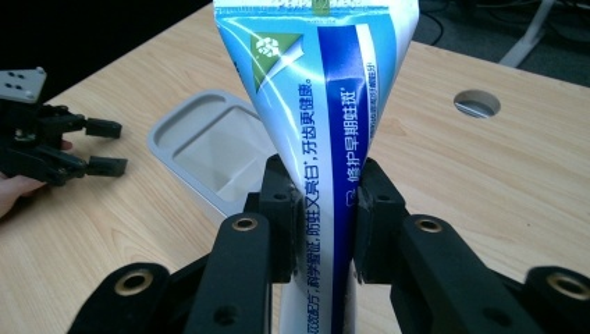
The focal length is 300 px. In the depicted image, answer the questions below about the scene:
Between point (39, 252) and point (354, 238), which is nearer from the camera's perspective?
point (354, 238)

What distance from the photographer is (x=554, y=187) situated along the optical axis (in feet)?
0.917

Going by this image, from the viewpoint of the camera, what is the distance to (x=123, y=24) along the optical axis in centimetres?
72.1

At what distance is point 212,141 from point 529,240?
27.9 centimetres

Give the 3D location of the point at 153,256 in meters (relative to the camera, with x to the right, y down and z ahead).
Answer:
(-0.139, 0.089, 0.297)

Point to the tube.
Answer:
(327, 125)

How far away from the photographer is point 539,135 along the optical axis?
0.315 meters

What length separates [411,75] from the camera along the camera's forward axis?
15.72 inches

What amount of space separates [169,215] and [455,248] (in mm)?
312

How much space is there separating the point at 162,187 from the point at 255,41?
30.7cm

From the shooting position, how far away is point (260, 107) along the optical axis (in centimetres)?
8.6

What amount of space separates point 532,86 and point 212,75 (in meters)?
0.425

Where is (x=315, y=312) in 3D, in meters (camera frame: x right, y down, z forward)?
(0.006, 0.045, 0.093)

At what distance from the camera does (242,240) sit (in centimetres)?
6.6

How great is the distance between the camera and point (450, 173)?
0.304m

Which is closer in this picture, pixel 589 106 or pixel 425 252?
pixel 425 252

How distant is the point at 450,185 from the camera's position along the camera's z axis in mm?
295

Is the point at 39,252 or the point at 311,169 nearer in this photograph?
the point at 311,169
